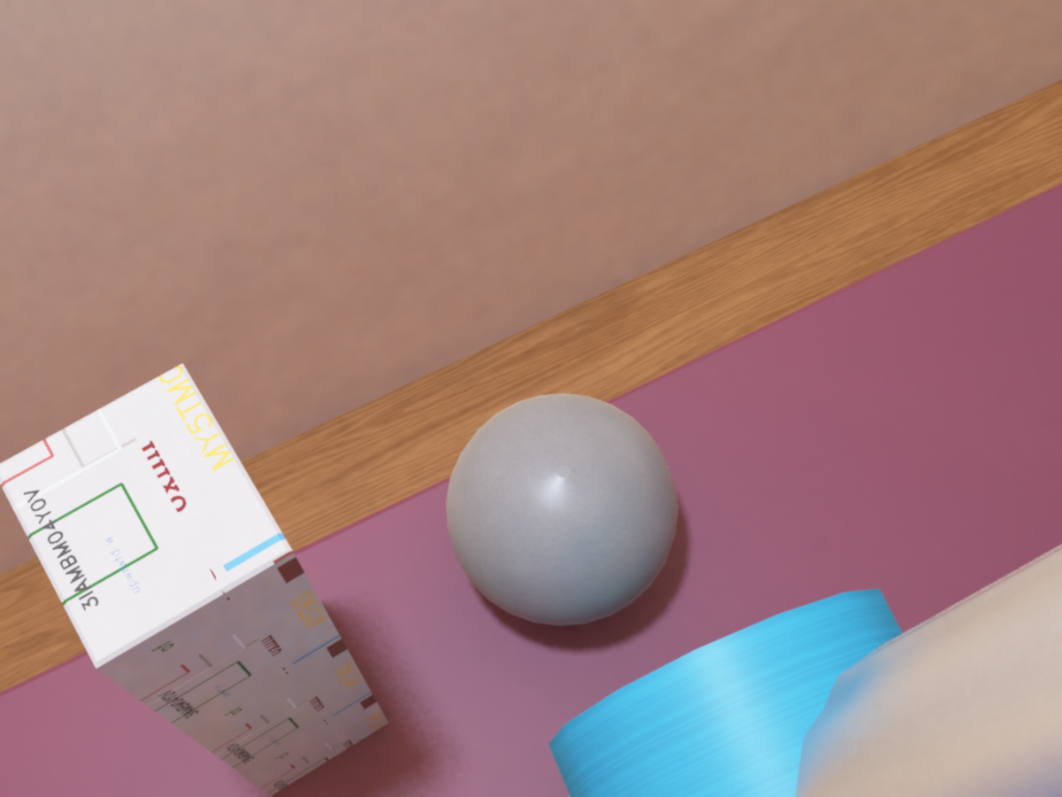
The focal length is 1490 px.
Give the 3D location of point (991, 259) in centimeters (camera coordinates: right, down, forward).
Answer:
(15.4, -4.6, 49.6)

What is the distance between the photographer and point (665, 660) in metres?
0.447

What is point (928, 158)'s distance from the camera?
133.5 centimetres

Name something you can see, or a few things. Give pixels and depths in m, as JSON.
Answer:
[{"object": "box", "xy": [189, 584], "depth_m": 0.266}]

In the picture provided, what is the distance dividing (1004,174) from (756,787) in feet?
3.720

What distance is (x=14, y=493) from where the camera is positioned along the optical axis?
10.72 inches

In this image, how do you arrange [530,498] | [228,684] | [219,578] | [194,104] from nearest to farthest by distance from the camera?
[219,578], [228,684], [530,498], [194,104]

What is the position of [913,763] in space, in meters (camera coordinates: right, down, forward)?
(0.071, 0.067, 0.275)

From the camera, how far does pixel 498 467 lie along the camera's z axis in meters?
0.405

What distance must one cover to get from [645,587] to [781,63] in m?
0.732

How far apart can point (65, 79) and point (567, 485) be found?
1.459 feet

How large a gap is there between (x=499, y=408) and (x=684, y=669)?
0.944 m

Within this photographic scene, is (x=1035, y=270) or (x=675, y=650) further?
(x=1035, y=270)

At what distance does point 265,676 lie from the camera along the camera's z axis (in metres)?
0.325

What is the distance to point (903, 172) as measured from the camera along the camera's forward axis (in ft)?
4.365

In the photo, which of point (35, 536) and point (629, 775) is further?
point (629, 775)

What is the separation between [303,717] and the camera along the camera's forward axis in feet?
1.232

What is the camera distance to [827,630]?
1.025 ft
